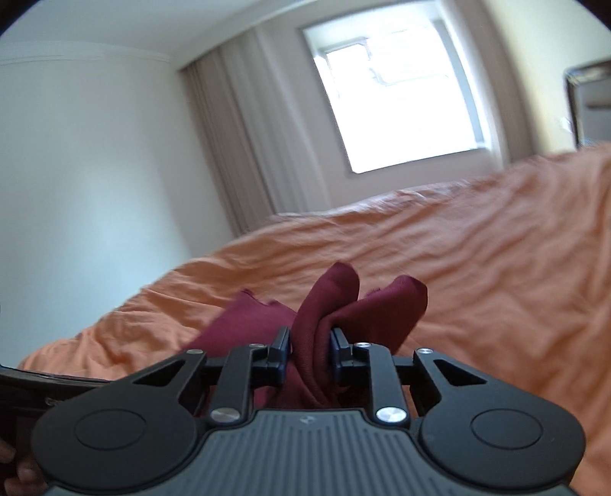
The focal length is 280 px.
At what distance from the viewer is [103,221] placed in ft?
5.228

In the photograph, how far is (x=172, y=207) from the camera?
89.84 inches

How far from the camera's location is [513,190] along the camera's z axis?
545 mm

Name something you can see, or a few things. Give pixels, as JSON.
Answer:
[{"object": "garment", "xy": [325, 305]}]

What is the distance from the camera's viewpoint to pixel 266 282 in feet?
1.907

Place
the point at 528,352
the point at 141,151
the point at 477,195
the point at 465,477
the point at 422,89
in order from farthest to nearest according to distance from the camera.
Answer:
the point at 422,89 → the point at 141,151 → the point at 477,195 → the point at 528,352 → the point at 465,477

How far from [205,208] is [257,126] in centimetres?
99.5

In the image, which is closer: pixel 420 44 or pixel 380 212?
pixel 380 212

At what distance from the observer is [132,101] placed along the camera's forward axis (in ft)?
6.091

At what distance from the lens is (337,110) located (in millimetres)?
2531

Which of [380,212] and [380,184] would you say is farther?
[380,184]

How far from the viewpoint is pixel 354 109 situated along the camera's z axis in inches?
102.51

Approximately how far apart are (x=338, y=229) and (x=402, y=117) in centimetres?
247.4

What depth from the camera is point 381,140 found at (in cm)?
265.9

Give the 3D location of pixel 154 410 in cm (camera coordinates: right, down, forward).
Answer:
(-3.6, 3.4, 5.3)

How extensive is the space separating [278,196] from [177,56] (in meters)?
2.096

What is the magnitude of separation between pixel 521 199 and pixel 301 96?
100.80 inches

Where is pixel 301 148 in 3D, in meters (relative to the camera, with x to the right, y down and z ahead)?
(-0.074, -1.140, 2.587)
